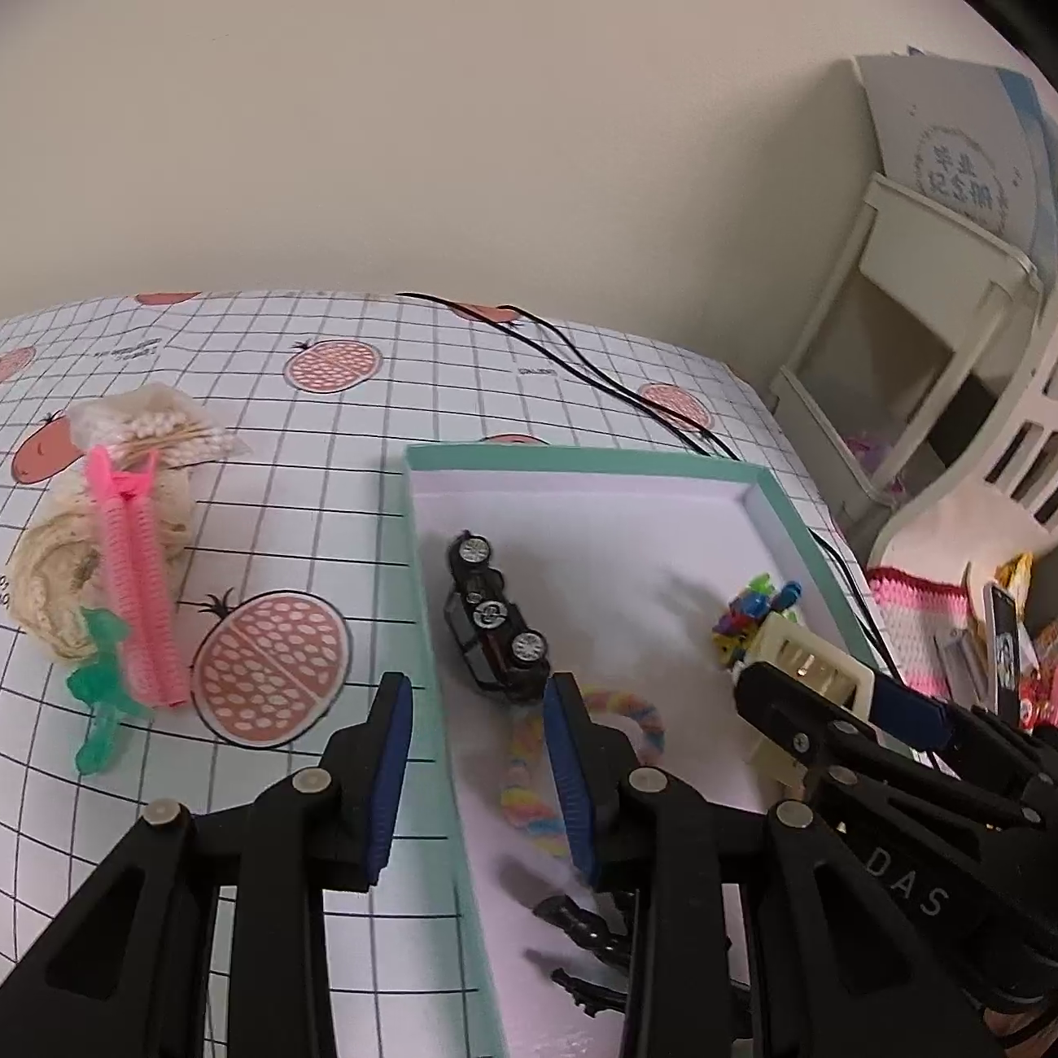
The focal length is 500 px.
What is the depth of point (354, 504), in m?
0.232
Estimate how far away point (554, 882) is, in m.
0.142
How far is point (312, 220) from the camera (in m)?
0.328
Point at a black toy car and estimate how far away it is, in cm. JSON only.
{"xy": [505, 655], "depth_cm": 16.5}
